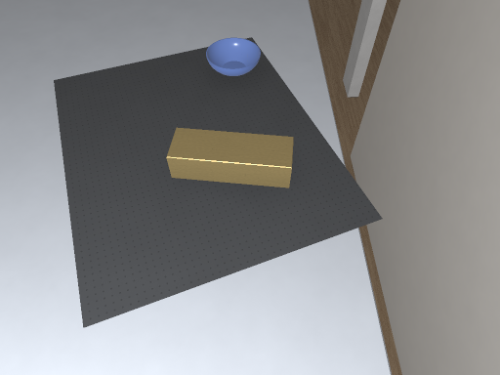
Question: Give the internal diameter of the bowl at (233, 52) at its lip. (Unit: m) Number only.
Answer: 0.087

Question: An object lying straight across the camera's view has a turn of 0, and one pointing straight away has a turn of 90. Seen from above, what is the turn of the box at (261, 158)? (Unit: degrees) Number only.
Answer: 6

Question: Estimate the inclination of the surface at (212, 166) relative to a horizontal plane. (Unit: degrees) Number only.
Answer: 89

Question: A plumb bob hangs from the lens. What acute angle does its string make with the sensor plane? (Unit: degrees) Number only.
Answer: 53

